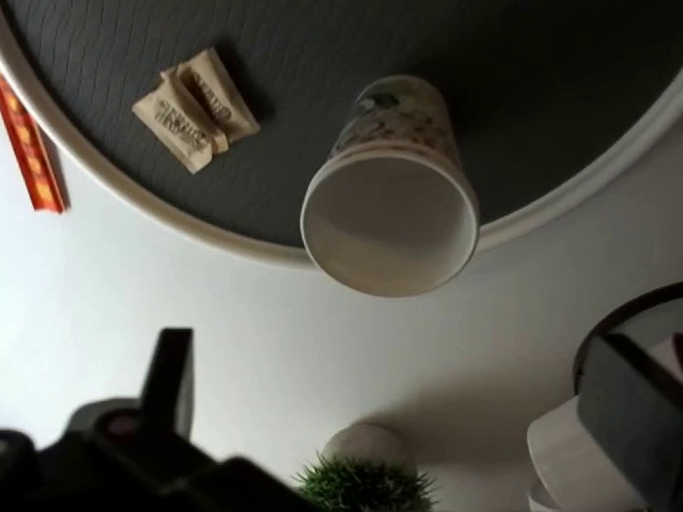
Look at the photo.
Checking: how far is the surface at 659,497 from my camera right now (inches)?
5.4 inches

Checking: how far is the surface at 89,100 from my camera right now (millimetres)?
475 millimetres

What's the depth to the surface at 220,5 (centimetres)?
43.3 centimetres

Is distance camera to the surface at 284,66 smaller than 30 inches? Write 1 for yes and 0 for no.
1

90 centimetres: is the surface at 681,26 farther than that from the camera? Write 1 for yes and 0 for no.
0

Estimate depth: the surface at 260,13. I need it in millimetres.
435 millimetres

